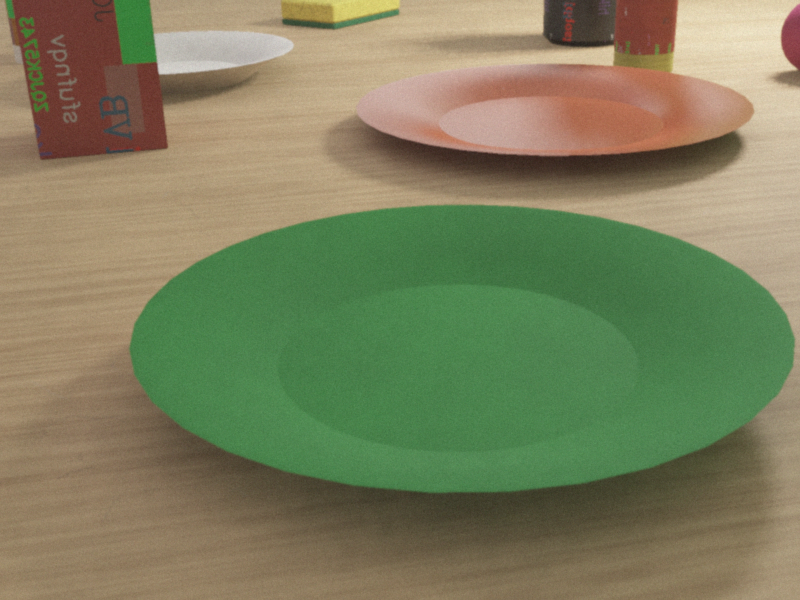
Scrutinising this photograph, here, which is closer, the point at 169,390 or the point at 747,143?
the point at 169,390

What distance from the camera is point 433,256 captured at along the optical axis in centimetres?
40.3

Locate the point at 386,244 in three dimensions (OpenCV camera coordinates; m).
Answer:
(-0.005, -0.022, 0.406)

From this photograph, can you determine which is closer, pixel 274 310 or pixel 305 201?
pixel 274 310

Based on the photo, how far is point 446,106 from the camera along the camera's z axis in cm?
65.5

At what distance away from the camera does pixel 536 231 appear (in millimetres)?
407

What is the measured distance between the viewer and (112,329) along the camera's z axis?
37.2 cm

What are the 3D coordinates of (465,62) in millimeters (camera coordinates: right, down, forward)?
(53, -193, 818)

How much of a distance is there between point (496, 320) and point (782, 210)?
0.188m

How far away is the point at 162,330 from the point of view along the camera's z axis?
0.326m

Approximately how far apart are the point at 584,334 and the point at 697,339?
0.129ft

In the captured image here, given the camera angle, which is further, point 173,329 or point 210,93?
point 210,93

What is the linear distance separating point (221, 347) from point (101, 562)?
0.097 m

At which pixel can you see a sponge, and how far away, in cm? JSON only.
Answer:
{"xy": [336, 12], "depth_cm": 98.1}

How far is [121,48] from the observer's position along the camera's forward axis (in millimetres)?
572

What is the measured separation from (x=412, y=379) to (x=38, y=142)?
1.164ft

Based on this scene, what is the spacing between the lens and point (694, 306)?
344 mm

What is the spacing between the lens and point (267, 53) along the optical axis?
2.644 ft
